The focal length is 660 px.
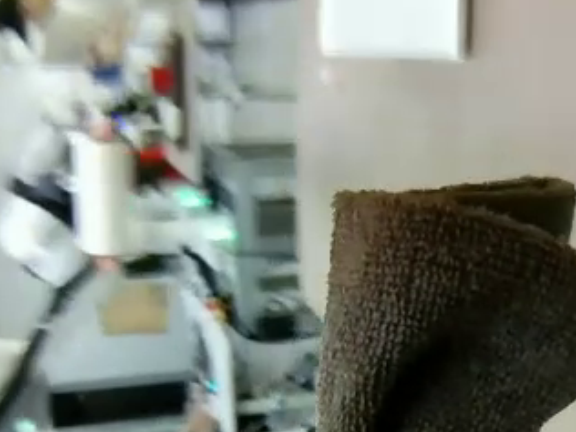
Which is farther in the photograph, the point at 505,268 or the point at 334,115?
the point at 334,115

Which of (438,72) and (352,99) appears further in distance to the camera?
(352,99)

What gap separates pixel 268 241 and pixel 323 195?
1.491m

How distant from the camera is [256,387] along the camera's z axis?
8.041 feet

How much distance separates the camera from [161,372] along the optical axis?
527.3 cm

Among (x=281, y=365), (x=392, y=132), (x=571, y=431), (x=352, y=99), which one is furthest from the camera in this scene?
(x=281, y=365)

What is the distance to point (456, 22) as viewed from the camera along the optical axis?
47.1 centimetres

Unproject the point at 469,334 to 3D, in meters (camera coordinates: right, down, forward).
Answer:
(0.035, 0.022, 0.123)

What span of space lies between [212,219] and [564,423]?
200.4 cm

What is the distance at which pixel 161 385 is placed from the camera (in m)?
5.327

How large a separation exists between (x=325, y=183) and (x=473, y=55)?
381mm

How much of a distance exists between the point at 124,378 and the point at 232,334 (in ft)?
10.212

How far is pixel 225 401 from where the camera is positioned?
240.5cm

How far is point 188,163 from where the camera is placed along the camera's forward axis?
223.7 cm

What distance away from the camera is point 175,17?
216.9 cm

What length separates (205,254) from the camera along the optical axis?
2.315 metres

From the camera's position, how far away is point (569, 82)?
372 mm

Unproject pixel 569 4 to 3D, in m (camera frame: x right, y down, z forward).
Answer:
(0.164, -0.132, 0.364)

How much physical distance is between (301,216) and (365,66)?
32.2 cm

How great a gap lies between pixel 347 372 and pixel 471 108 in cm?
39.7

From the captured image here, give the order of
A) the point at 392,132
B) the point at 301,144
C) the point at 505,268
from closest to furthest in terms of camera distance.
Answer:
the point at 505,268, the point at 392,132, the point at 301,144

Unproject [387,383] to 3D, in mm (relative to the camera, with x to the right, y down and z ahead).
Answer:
(19, 32, 124)

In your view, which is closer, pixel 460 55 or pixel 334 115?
pixel 460 55
